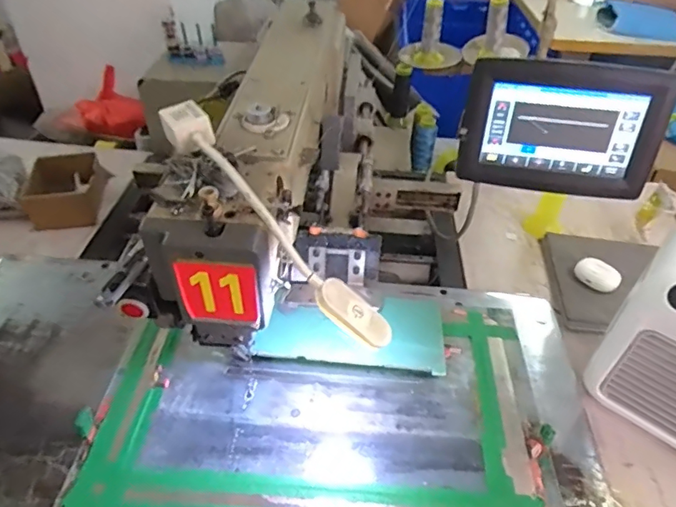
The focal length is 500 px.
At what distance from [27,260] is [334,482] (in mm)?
568

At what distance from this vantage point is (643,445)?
0.54 m

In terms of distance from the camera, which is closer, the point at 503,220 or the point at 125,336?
the point at 125,336

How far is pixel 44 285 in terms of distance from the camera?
0.70 metres

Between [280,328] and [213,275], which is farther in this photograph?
[280,328]

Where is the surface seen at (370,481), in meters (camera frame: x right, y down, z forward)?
(0.032, 0.227, 0.497)

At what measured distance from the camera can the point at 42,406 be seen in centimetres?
55.6

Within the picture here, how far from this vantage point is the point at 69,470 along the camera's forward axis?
0.49 metres

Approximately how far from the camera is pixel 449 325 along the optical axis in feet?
2.08

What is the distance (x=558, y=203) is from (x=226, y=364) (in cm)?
56.4

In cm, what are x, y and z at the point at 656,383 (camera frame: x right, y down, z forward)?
(32.6, 13.3, 50.9)

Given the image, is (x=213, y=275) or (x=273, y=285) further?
(x=273, y=285)

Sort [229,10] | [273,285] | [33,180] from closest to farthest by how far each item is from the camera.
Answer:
[273,285] < [33,180] < [229,10]

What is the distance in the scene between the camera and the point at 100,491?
481 millimetres

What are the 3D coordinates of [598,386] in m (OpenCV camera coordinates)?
(0.290, 0.148, 0.554)

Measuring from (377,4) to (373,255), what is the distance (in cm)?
209.9

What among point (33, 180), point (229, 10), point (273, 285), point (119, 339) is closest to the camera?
point (273, 285)

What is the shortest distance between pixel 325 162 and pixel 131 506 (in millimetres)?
418

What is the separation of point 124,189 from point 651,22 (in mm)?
2048

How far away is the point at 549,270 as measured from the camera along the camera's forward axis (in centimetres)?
72.8

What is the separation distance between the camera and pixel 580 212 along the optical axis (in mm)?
825

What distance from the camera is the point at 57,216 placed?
82.2cm

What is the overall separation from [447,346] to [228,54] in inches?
25.23
